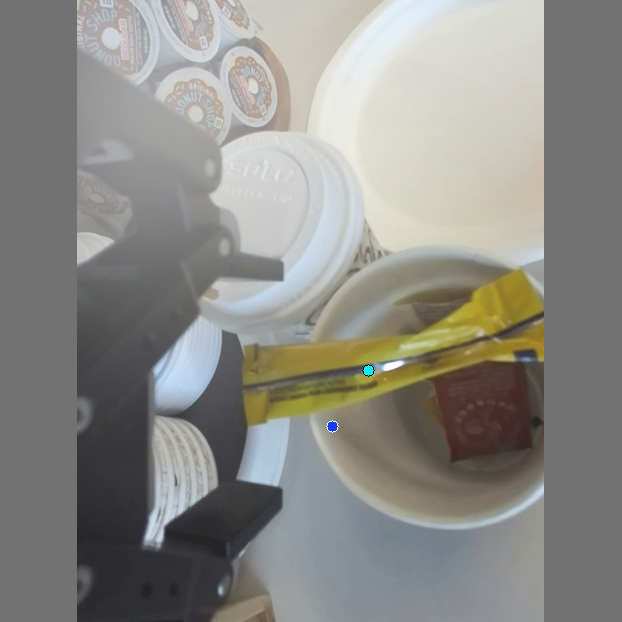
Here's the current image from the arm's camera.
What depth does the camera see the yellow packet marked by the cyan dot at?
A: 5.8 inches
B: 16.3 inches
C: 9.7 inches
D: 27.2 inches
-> A
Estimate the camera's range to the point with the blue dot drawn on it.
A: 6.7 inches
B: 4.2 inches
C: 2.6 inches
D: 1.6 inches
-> A
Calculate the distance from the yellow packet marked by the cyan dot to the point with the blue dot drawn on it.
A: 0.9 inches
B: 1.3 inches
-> B
